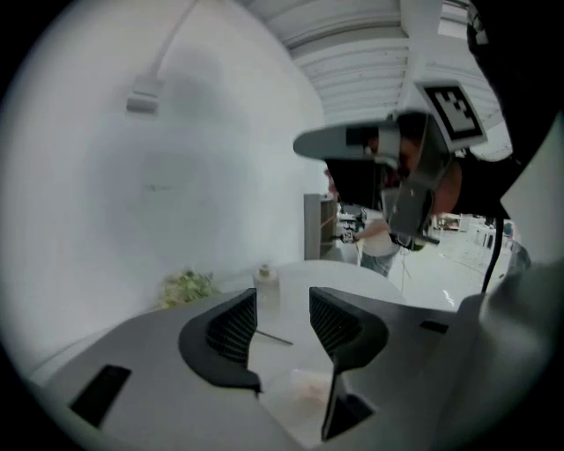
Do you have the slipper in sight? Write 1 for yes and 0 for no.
0
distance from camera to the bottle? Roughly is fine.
around 30 cm
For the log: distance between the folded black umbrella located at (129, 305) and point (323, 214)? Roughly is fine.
not in this picture
